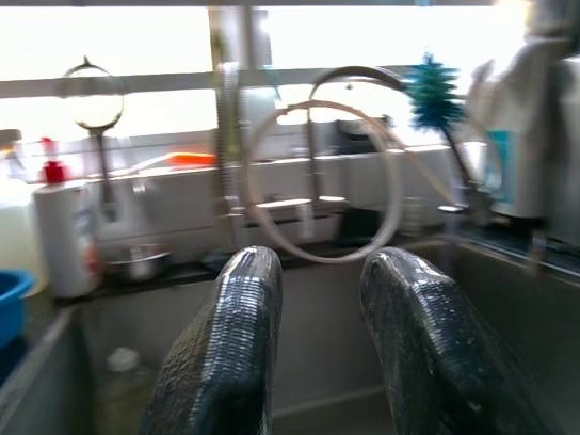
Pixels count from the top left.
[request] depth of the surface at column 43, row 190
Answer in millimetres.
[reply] 480 millimetres
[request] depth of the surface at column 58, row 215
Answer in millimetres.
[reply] 484 millimetres
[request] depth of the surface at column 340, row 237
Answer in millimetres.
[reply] 637 millimetres
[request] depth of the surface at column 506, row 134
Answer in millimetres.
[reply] 582 millimetres
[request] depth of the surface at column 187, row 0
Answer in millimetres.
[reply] 577 millimetres
